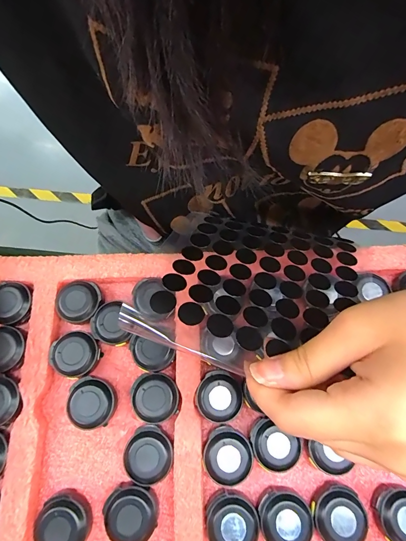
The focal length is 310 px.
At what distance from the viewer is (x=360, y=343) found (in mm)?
118

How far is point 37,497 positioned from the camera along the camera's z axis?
18.1 centimetres

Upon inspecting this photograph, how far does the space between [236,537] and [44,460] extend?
120mm

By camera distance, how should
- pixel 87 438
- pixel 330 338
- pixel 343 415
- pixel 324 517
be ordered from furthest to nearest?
pixel 87 438, pixel 324 517, pixel 330 338, pixel 343 415

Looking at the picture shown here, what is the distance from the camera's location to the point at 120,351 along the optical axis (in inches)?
8.30

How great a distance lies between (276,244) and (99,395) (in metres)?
0.150

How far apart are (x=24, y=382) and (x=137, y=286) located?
9.1cm

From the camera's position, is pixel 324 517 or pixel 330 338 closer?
pixel 330 338

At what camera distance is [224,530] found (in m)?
0.168

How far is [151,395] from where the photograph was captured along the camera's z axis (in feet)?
0.620

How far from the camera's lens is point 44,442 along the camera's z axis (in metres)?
0.192

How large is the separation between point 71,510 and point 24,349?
0.098 metres

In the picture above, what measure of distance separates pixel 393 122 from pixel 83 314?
20.9 centimetres

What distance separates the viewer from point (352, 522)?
0.169 meters

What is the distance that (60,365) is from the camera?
0.195 meters

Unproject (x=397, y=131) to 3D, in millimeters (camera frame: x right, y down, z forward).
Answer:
(98, -70, 154)

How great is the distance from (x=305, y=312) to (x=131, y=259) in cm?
12.1

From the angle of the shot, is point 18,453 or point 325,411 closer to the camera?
point 325,411

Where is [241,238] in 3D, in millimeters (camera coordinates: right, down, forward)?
(26, -22, 209)

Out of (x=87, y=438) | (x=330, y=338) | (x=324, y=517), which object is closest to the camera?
(x=330, y=338)

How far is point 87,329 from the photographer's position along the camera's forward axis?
213mm

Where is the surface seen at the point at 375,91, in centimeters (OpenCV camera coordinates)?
(8.0, -8.3, 14.2)

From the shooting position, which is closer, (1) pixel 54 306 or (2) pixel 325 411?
(2) pixel 325 411
